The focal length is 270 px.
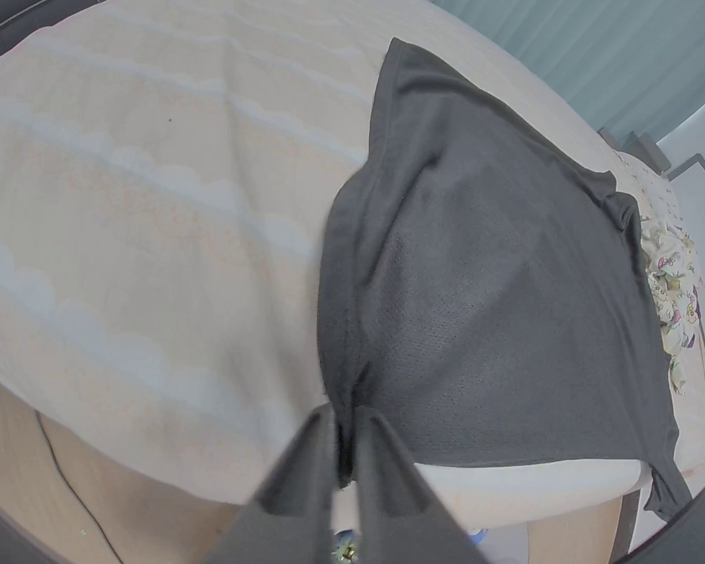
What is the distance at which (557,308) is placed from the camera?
0.174 m

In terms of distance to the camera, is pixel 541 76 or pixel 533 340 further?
pixel 541 76

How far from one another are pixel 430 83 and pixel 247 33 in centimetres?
18.7

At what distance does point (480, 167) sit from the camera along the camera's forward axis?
0.644 feet

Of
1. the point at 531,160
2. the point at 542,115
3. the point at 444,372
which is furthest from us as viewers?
the point at 542,115

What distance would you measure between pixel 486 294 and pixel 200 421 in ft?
0.501

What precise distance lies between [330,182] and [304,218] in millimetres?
31

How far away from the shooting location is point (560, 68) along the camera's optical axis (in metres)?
1.012

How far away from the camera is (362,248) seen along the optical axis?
0.129m

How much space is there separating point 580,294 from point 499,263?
115 millimetres

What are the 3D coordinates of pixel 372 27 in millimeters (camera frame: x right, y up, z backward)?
(33, 375, -304)

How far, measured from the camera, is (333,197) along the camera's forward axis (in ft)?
0.461

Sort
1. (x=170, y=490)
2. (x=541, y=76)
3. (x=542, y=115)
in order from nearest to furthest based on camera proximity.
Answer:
(x=170, y=490) < (x=542, y=115) < (x=541, y=76)

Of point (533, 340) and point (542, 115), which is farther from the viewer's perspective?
point (542, 115)

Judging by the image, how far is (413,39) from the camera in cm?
33.6

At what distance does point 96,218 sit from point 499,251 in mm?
222

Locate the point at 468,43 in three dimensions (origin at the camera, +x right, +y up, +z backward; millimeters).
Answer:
(300, 600, -510)

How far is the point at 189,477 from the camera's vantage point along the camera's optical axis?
7.8 centimetres

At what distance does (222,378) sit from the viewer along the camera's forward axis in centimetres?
8.9

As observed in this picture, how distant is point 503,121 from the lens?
264 millimetres

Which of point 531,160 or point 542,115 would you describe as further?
point 542,115

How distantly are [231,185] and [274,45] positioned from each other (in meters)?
0.189

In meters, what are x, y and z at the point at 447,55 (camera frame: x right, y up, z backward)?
(0.166, 0.382, -0.359)
